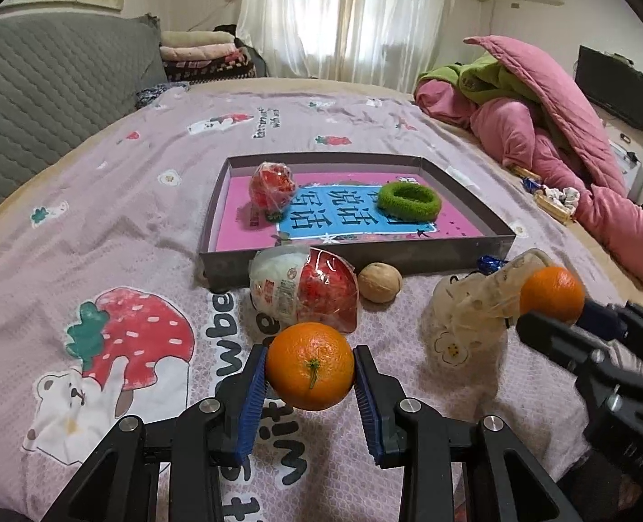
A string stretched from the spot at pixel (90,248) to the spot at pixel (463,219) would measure 440 millimeters.
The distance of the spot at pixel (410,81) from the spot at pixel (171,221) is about 3218 millimeters.
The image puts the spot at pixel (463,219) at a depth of 313 millimeters.
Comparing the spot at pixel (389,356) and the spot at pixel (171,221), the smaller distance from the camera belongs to the spot at pixel (389,356).
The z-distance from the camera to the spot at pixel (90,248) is 229 millimeters.
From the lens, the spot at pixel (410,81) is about 2533 millimeters away.
